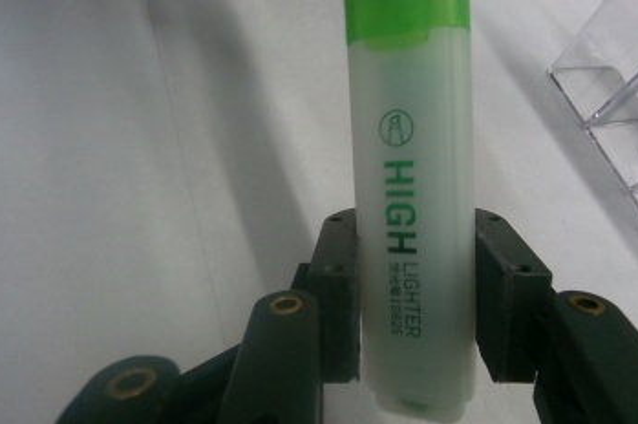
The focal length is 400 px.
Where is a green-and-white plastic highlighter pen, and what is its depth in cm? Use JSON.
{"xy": [406, 33], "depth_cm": 7.4}
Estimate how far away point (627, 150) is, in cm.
21.0
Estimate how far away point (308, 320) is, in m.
0.065
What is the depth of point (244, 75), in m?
0.166
